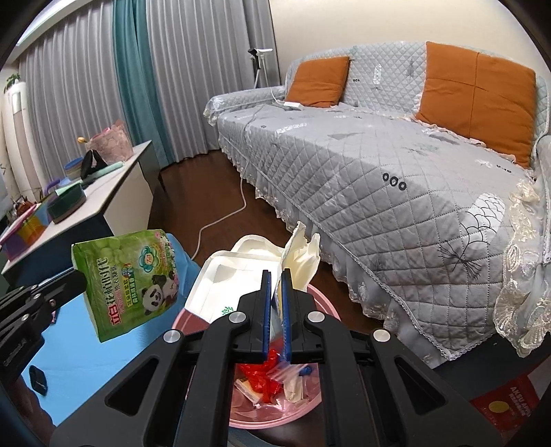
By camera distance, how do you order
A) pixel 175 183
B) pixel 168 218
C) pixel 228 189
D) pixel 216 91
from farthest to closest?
pixel 216 91
pixel 175 183
pixel 228 189
pixel 168 218

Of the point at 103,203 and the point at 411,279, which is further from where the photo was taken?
the point at 103,203

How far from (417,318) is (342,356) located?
36.2cm

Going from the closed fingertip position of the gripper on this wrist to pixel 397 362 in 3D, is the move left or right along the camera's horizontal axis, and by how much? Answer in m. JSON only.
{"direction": "right", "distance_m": 0.042}

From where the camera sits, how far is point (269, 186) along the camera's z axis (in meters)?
0.833

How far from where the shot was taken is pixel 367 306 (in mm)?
454

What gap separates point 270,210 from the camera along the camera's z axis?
40.53 inches

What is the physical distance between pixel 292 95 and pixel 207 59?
1170 millimetres

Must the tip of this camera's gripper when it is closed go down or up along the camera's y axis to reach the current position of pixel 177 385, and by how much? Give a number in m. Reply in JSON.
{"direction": "down", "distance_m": 0.017}

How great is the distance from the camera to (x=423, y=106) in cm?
57.1

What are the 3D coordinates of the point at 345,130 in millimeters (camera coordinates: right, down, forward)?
(193, -260, 515)

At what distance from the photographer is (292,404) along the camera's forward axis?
0.327m

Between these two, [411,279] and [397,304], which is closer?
[411,279]

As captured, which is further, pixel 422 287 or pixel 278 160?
pixel 278 160

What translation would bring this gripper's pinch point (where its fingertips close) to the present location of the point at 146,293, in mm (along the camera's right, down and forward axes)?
(-128, 31, 44)

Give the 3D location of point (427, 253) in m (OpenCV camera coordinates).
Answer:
(0.229, 0.041, 0.257)

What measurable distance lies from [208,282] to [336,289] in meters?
0.510

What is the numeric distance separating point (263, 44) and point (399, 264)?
2503mm

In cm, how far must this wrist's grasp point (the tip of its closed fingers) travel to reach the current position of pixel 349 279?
42.6

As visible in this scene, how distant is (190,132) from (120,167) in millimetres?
1463

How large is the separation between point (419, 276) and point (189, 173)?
1811 millimetres

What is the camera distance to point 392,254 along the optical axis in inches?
13.19

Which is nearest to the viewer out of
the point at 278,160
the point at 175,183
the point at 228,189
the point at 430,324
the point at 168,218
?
the point at 430,324

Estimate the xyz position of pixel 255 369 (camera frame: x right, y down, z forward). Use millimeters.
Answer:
(-44, 313, 380)

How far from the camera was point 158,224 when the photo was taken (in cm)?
108.8

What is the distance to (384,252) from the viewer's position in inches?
13.95

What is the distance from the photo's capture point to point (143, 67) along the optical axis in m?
1.308
